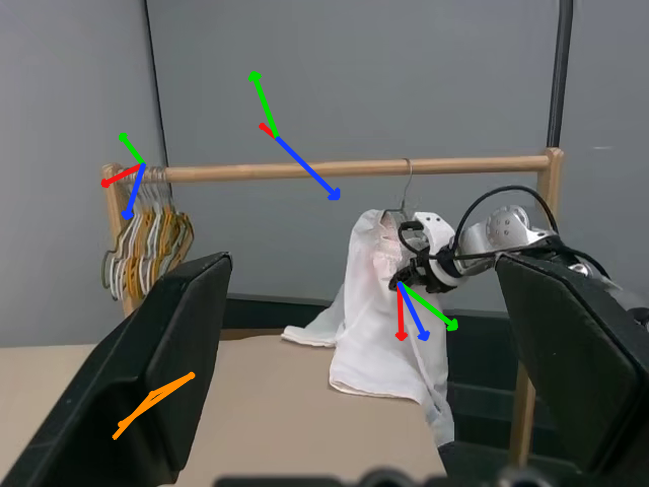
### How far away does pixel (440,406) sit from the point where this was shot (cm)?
Approximately 57.5 cm.

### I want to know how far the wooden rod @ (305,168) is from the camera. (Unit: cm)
Approximately 65.4 cm.

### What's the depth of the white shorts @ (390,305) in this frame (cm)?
Approximately 65.2 cm.

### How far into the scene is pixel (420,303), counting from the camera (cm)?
Approximately 61.8 cm.

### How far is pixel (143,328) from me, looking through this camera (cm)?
Approximately 6.7 cm.

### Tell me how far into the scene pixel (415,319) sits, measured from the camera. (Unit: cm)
Approximately 61.9 cm.

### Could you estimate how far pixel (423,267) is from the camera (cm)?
Approximately 56.2 cm.

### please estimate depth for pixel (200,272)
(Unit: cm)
Approximately 8.4 cm.

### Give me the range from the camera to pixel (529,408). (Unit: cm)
Approximately 73.1 cm.

